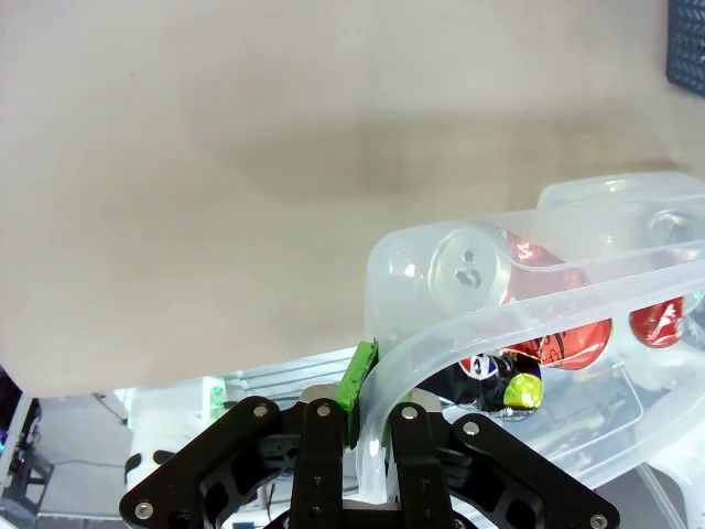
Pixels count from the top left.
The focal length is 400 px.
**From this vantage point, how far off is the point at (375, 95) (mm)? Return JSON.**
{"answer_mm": 307}

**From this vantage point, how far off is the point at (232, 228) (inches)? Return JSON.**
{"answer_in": 13.7}

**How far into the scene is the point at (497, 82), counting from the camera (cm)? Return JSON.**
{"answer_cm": 31.7}

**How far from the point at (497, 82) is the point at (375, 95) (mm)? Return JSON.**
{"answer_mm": 115}

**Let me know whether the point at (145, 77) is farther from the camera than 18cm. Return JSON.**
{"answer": true}

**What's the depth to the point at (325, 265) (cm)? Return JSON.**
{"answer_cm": 39.0}

